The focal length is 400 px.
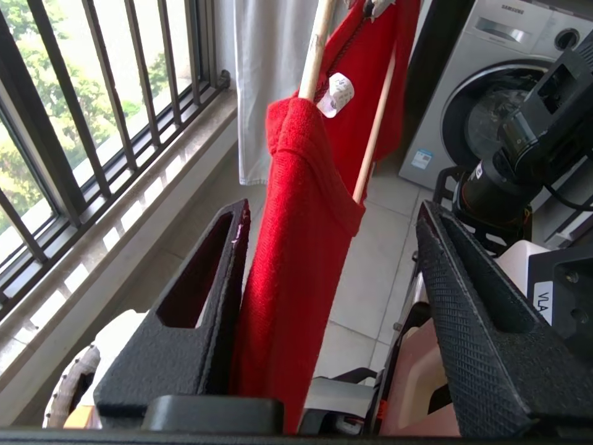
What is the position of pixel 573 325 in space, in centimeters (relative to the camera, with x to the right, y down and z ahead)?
(15.2, 5.6, 21.6)

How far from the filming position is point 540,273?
0.827ft

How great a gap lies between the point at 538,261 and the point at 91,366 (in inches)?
37.01

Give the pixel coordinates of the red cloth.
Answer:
(298, 248)

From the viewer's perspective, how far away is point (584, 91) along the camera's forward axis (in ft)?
1.429

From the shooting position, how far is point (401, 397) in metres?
0.429

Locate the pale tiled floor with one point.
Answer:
(360,271)

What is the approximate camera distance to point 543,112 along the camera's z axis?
18.92 inches

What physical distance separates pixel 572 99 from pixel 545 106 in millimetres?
34

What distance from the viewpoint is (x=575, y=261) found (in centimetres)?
23.9

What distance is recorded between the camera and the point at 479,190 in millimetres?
586

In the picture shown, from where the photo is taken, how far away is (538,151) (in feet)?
1.614

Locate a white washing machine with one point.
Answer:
(496, 80)

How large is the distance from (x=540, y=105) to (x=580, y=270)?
32.2 centimetres

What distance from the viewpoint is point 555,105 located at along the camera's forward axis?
475 mm

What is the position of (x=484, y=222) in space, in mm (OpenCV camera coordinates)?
(288, 0, 610)
